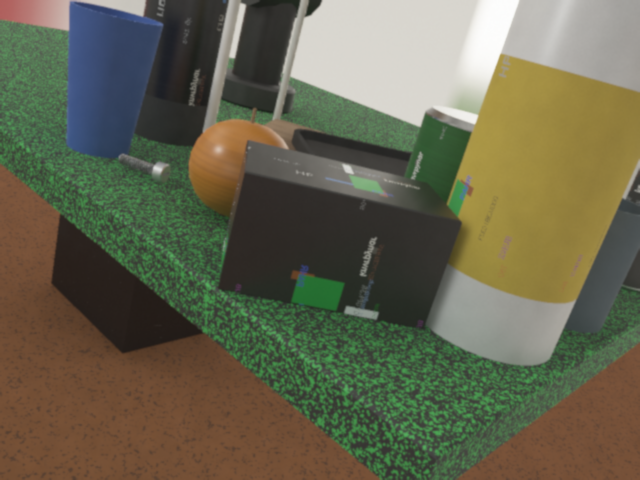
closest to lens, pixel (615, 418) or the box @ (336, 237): the box @ (336, 237)
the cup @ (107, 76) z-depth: 47.1 cm
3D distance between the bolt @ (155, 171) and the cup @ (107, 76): 7.9 cm
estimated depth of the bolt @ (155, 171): 47.1 cm
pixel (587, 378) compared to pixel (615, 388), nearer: pixel (587, 378)
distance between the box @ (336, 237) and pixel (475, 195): 7.8 cm
